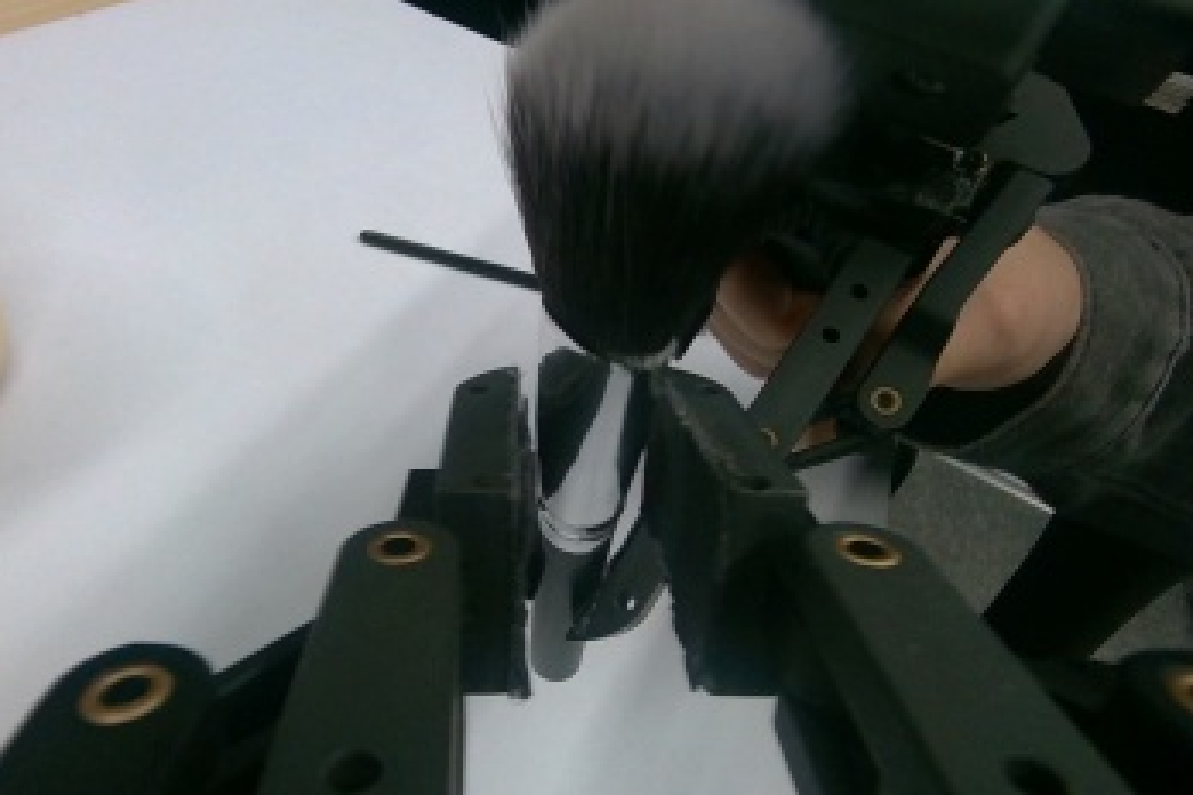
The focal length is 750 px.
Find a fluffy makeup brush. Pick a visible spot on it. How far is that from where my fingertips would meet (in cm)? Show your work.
Where the fingertips would meet: at (584, 433), depth ~ 11.4 cm
Fluffy makeup brush: at (673, 70), depth ~ 6.9 cm
Ahead = object depth - fingertip depth = 6.9 - 11.4 = -4.5 cm
Right of the fingertips ~ 0.5 cm
Down from the fingertips ~ -3.7 cm
Distance = sqrt(ahead**2 + right**2 + down**2) = sqrt((-4.5)**2 + 0.5**2 + (-3.7)**2) = 5.8 cm
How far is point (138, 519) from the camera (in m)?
0.226
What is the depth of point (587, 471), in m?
0.097
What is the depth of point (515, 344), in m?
0.318
